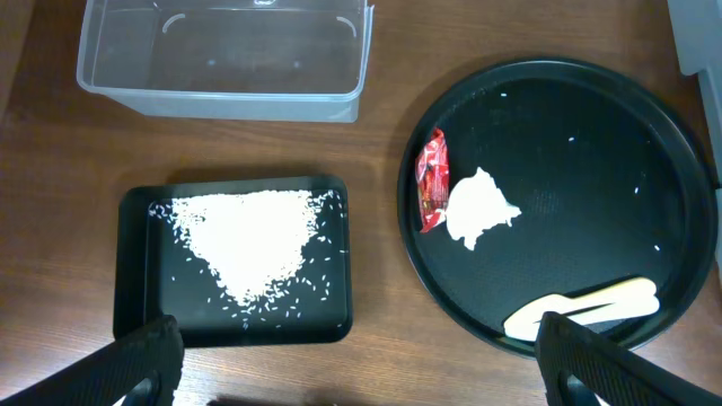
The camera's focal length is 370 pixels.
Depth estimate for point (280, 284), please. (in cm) Around 43.8 cm
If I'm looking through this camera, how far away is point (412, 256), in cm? Around 42.4 cm
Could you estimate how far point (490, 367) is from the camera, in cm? Around 41.7 cm
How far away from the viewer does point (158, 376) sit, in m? Around 0.084 m
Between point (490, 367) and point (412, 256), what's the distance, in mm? Around 154 mm
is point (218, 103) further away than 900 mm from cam No
